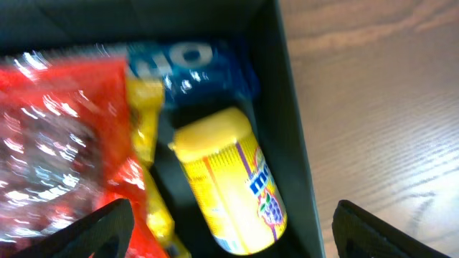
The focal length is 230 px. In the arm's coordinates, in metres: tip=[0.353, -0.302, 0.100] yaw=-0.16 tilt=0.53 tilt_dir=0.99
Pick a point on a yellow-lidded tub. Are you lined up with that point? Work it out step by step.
Yellow-lidded tub: pixel (216, 147)
Where the gripper would land: (211, 185)
Offset right in the image ≈ 0.002 m
Offset up in the image ≈ 0.024 m
Image right, in the arm's axes = (cos(yaw), sin(yaw)) = (cos(-0.16), sin(-0.16)) = (0.987, -0.159)
Image up, in the arm's axes = (-sin(yaw), cos(yaw)) = (0.159, 0.987)
Move = offset right * image right + offset up * image up = 0.002 * (0.987, -0.159) + 0.024 * (0.159, 0.987) = (0.006, 0.023) m
Goal = tip + move = (0.353, -0.302) + (0.006, 0.023) = (0.359, -0.279) m
Length of the move = sqrt(0.006^2 + 0.023^2) = 0.024 m
Lined up (within 0.02 m)? 0.024 >= 0.02, so no
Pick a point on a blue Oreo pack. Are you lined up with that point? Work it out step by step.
Blue Oreo pack: pixel (203, 68)
Where the gripper would land: (211, 185)
Offset right in the image ≈ -0.004 m
Offset up in the image ≈ 0.075 m
Image right, in the arm's axes = (cos(yaw), sin(yaw)) = (cos(-0.16), sin(-0.16)) = (0.987, -0.159)
Image up, in the arm's axes = (-sin(yaw), cos(yaw)) = (0.159, 0.987)
Move = offset right * image right + offset up * image up = -0.004 * (0.987, -0.159) + 0.075 * (0.159, 0.987) = (0.008, 0.075) m
Goal = tip + move = (0.353, -0.302) + (0.008, 0.075) = (0.361, -0.227) m
Length of the move = sqrt(0.008^2 + 0.075^2) = 0.075 m
Lined up (within 0.02 m)? 0.075 >= 0.02, so no
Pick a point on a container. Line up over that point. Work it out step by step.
Container: pixel (41, 24)
Where the gripper would land: (211, 185)
Offset right in the image ≈ -0.088 m
Offset up in the image ≈ 0.085 m
Image right, in the arm's axes = (cos(yaw), sin(yaw)) = (cos(-0.16), sin(-0.16)) = (0.987, -0.159)
Image up, in the arm's axes = (-sin(yaw), cos(yaw)) = (0.159, 0.987)
Move = offset right * image right + offset up * image up = -0.088 * (0.987, -0.159) + 0.085 * (0.159, 0.987) = (-0.073, 0.098) m
Goal = tip + move = (0.353, -0.302) + (-0.073, 0.098) = (0.280, -0.204) m
Length of the move = sqrt((-0.073)^2 + 0.098^2) = 0.122 m
Lined up to begin with (within 0.02 m)? 0.122 >= 0.02, so no
